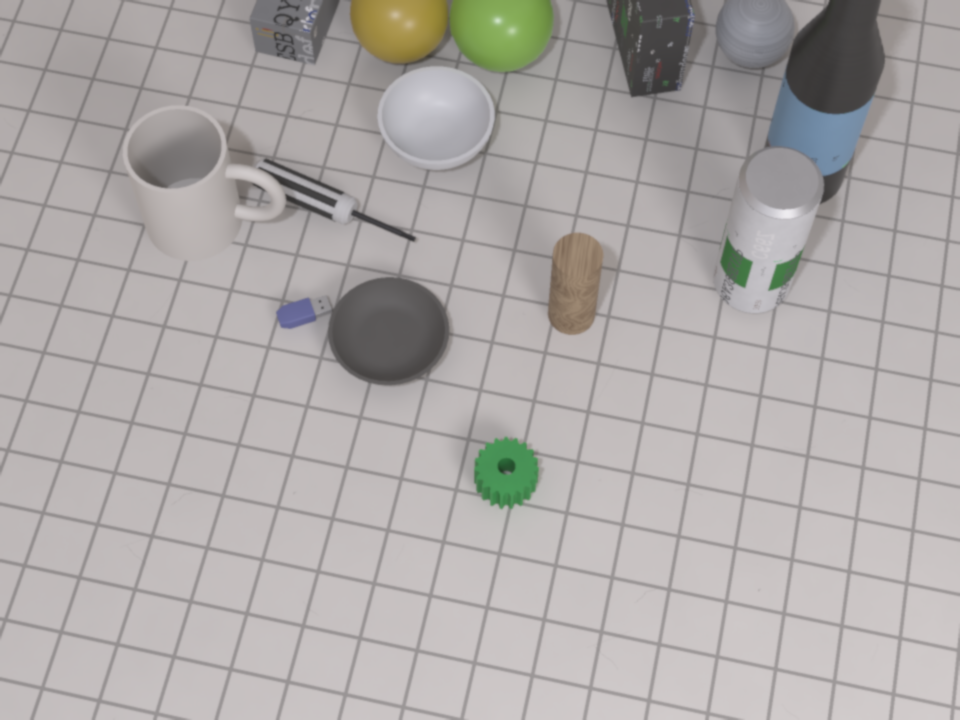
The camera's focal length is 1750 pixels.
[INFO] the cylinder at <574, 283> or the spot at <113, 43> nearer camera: the cylinder at <574, 283>
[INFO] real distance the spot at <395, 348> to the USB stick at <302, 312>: 2.7 in
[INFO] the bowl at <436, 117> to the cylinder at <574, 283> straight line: 8.2 in
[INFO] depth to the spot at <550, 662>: 42.8 in
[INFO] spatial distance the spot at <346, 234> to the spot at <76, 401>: 8.5 in
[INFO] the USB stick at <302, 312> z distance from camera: 46.5 in
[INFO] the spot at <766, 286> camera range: 45.5 in
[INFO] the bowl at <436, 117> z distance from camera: 49.6 in
